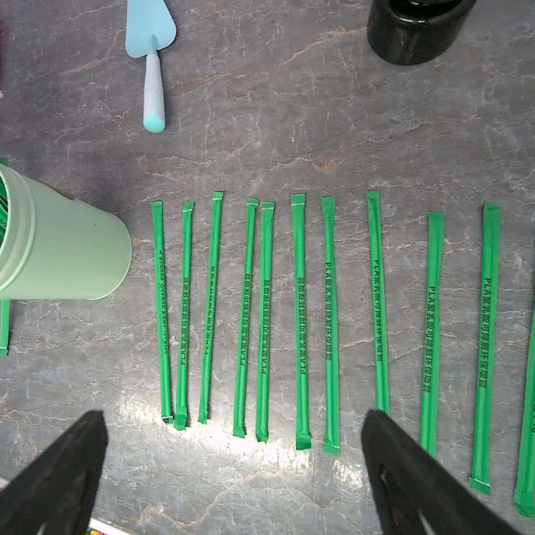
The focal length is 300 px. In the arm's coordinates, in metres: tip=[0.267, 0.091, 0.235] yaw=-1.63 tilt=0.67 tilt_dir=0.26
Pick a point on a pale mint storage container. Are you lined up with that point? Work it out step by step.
Pale mint storage container: at (60, 250)
Where the gripper would land if it went straight down: (283, 351)
Offset right in the image ~ -0.194 m
Offset up in the image ~ 0.087 m
Image right, in the arm's axes = (cos(yaw), sin(yaw)) = (cos(-1.63), sin(-1.63)) = (-0.059, -0.998)
Image up, in the arm's axes = (-sin(yaw), cos(yaw)) = (0.998, -0.059)
Move = offset right * image right + offset up * image up = -0.194 * (-0.059, -0.998) + 0.087 * (0.998, -0.059) = (0.098, 0.188) m
Goal = tip + move = (0.267, 0.091) + (0.098, 0.188) = (0.365, 0.279) m
Distance to move = sqrt(0.098**2 + 0.188**2) = 0.212 m
Lined up (within 0.02 m)? 0.212 >= 0.02, so no
